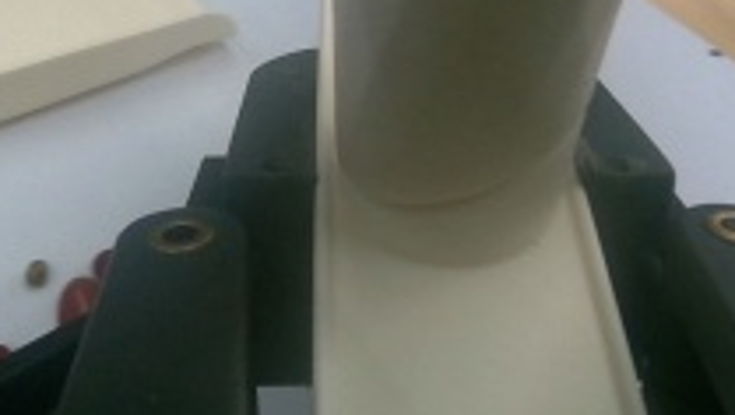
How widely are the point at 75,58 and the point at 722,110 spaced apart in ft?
0.676

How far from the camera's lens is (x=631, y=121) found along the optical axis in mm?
99

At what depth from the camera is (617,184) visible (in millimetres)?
86

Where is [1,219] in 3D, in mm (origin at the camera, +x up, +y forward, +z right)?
(-2, 163, -78)

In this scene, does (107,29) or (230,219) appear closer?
(230,219)

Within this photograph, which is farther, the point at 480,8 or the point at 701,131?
the point at 701,131

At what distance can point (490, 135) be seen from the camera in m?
0.076

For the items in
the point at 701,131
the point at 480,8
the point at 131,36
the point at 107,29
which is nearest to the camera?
the point at 480,8

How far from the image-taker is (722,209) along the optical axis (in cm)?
8.0

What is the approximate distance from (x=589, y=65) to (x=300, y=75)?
0.150 ft

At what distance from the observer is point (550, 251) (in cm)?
8.3

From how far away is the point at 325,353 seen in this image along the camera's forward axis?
0.249 feet

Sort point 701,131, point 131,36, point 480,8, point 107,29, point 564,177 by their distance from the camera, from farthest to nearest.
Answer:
1. point 701,131
2. point 107,29
3. point 131,36
4. point 564,177
5. point 480,8

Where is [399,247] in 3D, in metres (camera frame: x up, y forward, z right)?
(-0.004, 0.083, 0.003)

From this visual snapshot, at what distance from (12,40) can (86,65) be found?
29 millimetres

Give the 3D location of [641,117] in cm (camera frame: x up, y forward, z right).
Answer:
(2.9, 24.2, 8.7)

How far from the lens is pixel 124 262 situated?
0.072 m

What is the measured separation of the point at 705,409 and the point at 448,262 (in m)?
0.027

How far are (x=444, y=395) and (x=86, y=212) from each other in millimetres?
120

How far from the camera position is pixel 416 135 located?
7.6cm

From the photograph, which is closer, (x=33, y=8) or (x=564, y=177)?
(x=564, y=177)

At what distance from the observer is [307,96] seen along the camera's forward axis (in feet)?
0.329
